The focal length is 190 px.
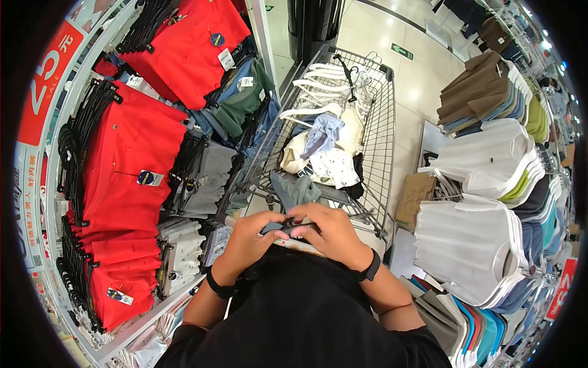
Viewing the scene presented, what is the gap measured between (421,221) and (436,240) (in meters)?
0.200

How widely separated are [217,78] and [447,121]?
147.9 centimetres

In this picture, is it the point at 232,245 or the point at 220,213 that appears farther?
the point at 220,213

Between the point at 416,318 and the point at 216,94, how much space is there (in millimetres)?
805

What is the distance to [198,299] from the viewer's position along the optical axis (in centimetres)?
28.1

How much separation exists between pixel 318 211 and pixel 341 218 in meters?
0.038

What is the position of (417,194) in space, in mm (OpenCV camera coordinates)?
(803, 76, 1126)

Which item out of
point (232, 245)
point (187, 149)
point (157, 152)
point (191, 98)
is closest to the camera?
point (232, 245)

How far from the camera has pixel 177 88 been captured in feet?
1.120

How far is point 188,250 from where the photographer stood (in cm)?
65.2

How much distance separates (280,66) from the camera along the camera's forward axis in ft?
4.791

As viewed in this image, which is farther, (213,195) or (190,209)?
(213,195)

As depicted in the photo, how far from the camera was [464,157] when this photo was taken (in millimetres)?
1026

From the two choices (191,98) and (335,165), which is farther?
(335,165)

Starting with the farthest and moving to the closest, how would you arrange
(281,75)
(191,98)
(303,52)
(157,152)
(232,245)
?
1. (281,75)
2. (303,52)
3. (191,98)
4. (157,152)
5. (232,245)

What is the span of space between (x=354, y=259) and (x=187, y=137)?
615mm

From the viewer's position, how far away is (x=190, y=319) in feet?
0.887

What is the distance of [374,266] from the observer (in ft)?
0.960

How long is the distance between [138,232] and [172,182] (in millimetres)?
199

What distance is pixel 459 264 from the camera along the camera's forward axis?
1.946 feet

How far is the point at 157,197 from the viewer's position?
404mm

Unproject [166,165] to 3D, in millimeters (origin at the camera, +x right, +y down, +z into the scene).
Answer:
(-364, -47, 409)

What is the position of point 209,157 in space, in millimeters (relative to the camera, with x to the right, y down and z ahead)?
(-325, -91, 605)
